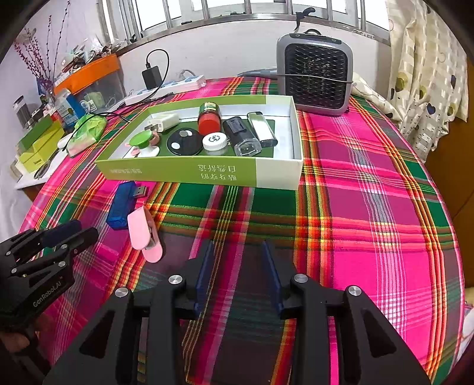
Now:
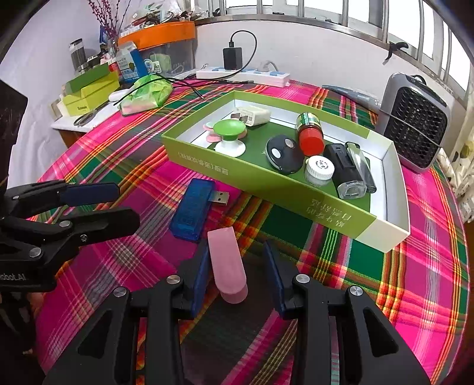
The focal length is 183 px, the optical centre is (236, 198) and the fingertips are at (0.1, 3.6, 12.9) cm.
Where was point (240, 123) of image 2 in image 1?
[149, 132]
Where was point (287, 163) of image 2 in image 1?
[186, 149]
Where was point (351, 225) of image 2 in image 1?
[241, 174]
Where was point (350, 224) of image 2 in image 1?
[240, 173]
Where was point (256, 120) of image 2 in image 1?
[165, 125]
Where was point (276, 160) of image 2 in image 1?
[175, 150]
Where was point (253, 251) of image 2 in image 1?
[167, 221]
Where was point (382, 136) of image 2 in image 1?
[281, 96]
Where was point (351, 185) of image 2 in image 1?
[242, 144]
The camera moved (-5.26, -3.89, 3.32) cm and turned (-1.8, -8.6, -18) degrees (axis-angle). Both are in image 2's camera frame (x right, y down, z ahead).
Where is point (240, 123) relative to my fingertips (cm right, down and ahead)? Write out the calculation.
In image 1: (149, 132)
Lens distortion: too large to triangulate
Depth by eye ~ 17.7 cm
Right of the camera ~ 0.4 cm
Down from the camera ~ -7.8 cm
Offset = (right, down, depth) - fingertips = (0.4, -7.8, 17.7) - (0.1, 3.6, 12.9) = (0.3, -11.4, 4.8) cm
Between the fingers? no
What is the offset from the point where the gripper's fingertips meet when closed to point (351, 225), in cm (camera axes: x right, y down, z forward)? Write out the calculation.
In image 1: (241, 174)
Lens distortion: too large to triangulate
Depth by eye ~ 11.7 cm
Right of the camera ~ 8.7 cm
Down from the camera ~ 2.0 cm
Offset = (right, down, depth) - fingertips = (8.7, 2.0, 11.7) - (0.1, 3.6, 12.9) = (8.6, -1.6, -1.2) cm
Between the fingers? no
